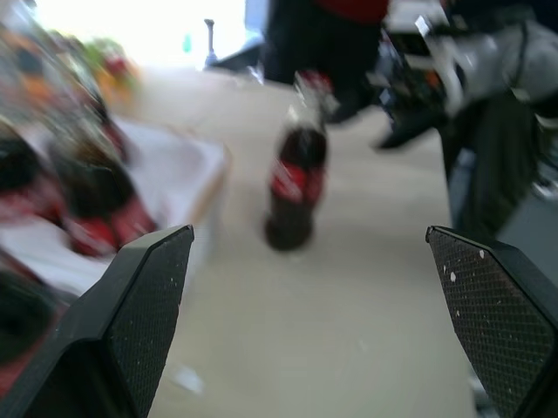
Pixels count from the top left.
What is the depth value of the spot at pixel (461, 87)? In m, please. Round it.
0.30 m

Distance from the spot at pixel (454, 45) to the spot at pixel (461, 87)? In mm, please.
37 mm

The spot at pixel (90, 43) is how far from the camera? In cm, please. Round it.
51 cm

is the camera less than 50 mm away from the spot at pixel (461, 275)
no

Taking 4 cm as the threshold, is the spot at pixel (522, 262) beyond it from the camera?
yes

